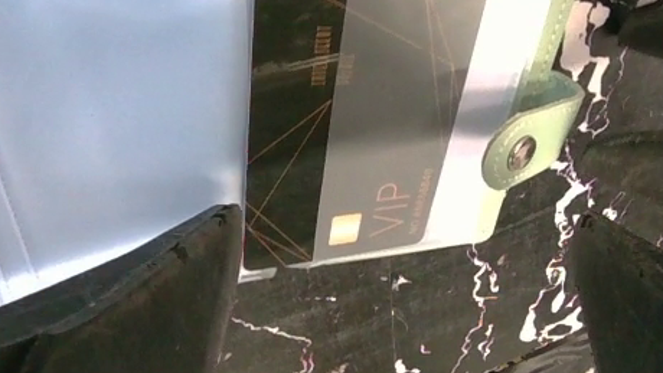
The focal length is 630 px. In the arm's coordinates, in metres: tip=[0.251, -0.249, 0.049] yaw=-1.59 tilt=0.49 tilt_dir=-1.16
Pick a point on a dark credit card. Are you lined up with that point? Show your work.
Dark credit card: at (363, 41)
Spot straight below the gripper: (362, 157)
Offset right in the image ≈ 0.003 m
Offset up in the image ≈ 0.035 m
Image right, in the arm's axes = (cos(yaw), sin(yaw)) = (cos(-1.59), sin(-1.59)) = (-0.019, -1.000)
Image up, in the arm's axes = (-sin(yaw), cos(yaw)) = (1.000, -0.019)
Move = offset right × image right + offset up × image up = 0.003 × (-0.019, -1.000) + 0.035 × (1.000, -0.019) = (0.035, -0.004) m
Goal = tip + move = (0.251, -0.249) + (0.035, -0.004) = (0.286, -0.253) m
Length of the move = √(0.035² + (-0.004)²) = 0.035 m
Lined up (within 0.02 m)? 0.035 ≥ 0.02, so no
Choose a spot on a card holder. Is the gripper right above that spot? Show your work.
Card holder: at (62, 36)
Spot straight below the gripper: (362, 157)
Offset right in the image ≈ -0.058 m
Offset up in the image ≈ 0.049 m
Image right, in the arm's axes = (cos(yaw), sin(yaw)) = (cos(-1.59), sin(-1.59)) = (-0.019, -1.000)
Image up, in the arm's axes = (-sin(yaw), cos(yaw)) = (1.000, -0.019)
Move = offset right × image right + offset up × image up = -0.058 × (-0.019, -1.000) + 0.049 × (1.000, -0.019) = (0.050, 0.057) m
Goal = tip + move = (0.251, -0.249) + (0.050, 0.057) = (0.301, -0.192) m
Length of the move = √(0.050² + 0.057²) = 0.076 m
Lined up (within 0.02 m)? 0.076 ≥ 0.02, so no
